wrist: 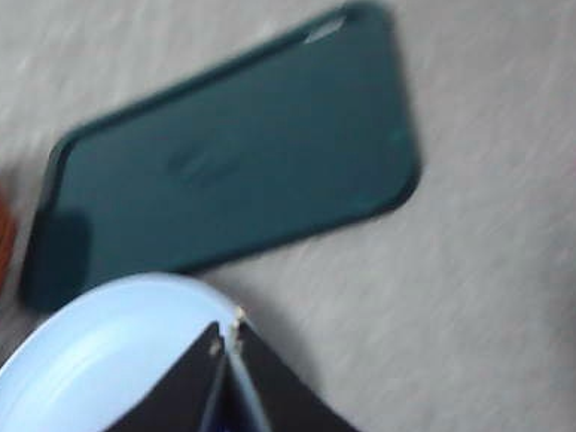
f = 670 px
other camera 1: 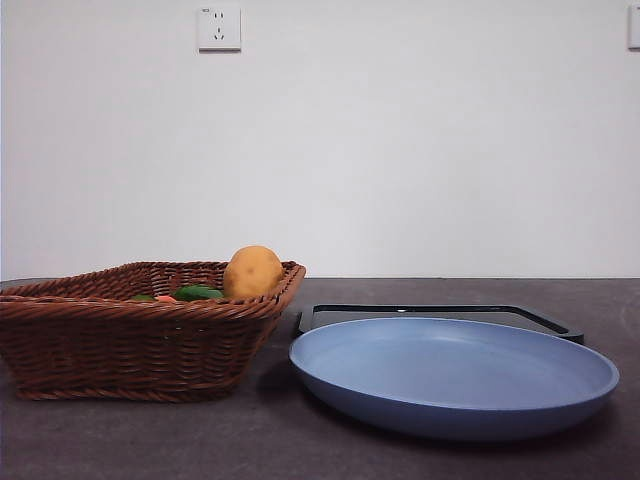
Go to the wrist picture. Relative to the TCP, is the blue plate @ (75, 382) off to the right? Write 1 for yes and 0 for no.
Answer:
0
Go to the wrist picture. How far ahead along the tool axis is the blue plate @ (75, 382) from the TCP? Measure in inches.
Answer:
8.3 in
